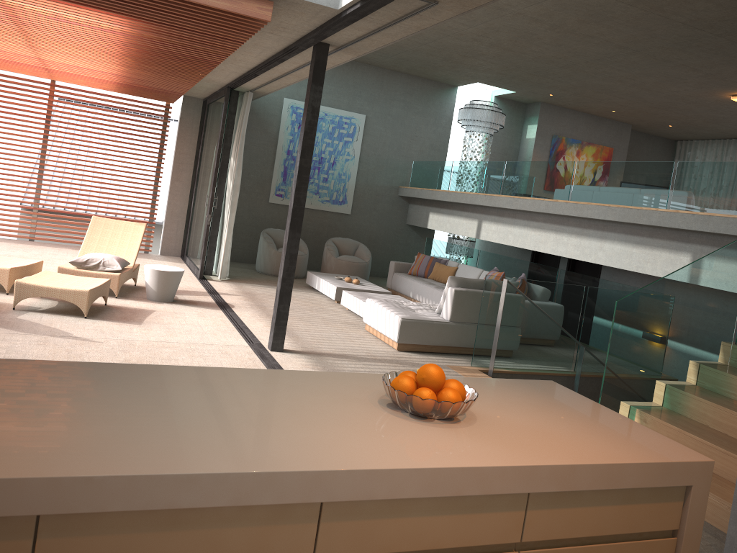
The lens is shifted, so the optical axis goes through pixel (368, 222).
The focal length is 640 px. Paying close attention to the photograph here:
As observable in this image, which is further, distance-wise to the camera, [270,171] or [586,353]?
[270,171]

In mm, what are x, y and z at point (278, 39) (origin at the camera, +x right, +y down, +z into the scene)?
(-868, -1765, 6109)

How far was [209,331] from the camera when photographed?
652 cm

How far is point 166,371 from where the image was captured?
2.06 metres

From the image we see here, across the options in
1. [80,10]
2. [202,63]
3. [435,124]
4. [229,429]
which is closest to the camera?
[229,429]

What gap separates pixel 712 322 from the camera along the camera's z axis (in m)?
4.98

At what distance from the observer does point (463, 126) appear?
1387 centimetres

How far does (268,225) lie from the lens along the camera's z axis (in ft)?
40.9

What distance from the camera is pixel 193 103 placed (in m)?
11.7

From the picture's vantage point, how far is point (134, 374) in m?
1.98

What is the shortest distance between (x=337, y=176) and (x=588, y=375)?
7.02 m

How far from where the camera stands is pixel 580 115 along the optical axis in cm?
1445

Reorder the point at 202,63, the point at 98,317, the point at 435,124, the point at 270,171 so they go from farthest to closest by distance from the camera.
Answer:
1. the point at 435,124
2. the point at 270,171
3. the point at 202,63
4. the point at 98,317

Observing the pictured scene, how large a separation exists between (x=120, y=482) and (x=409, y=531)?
734 mm

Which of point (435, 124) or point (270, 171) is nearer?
point (270, 171)

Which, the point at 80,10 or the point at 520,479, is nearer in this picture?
the point at 520,479

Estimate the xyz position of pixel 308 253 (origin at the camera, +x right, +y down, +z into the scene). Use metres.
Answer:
(-1.09, 0.55, 11.58)

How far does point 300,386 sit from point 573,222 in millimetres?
7397

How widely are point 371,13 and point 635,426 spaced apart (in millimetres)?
3554

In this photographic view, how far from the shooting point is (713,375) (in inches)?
191

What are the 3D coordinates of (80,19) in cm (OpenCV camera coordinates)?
(-261, -184, 575)

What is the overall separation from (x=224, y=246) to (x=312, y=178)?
3343 millimetres

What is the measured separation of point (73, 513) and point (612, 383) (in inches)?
163
